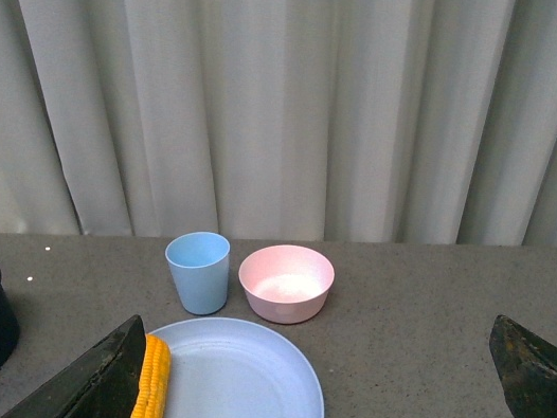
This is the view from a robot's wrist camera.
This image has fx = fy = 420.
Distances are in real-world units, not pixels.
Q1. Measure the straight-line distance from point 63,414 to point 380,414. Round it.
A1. 0.39 metres

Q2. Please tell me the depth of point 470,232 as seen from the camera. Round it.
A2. 0.70 metres

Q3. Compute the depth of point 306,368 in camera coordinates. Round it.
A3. 0.41 metres

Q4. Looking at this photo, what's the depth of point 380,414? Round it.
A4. 0.39 metres

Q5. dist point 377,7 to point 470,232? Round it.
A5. 0.39 metres

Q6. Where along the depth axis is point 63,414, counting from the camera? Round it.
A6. 0.07 metres

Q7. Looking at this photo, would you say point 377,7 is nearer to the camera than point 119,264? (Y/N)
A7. Y

